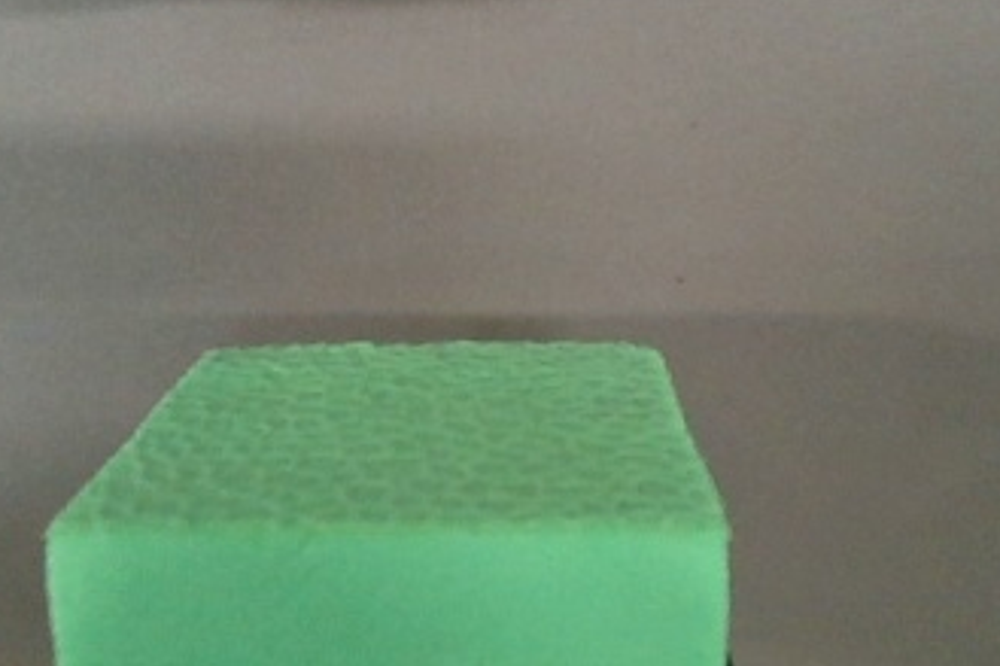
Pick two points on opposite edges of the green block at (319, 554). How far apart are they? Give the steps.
Physical span: about 5.8 cm
Edges: (50, 554), (724, 554)
Span in pixels = 724 - 50 = 674 px
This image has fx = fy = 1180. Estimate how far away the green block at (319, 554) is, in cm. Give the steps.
Distance = focal length * physical span / span in pixels = 1180 * 5.8 / 674 = 10.2 cm
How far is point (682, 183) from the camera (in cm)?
20.5
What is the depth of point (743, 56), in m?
0.198
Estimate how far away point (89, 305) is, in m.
0.219
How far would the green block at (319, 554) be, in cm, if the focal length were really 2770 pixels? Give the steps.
Distance = focal length * physical span / span in pixels = 2770 * 5.8 / 674 = 23.8 cm
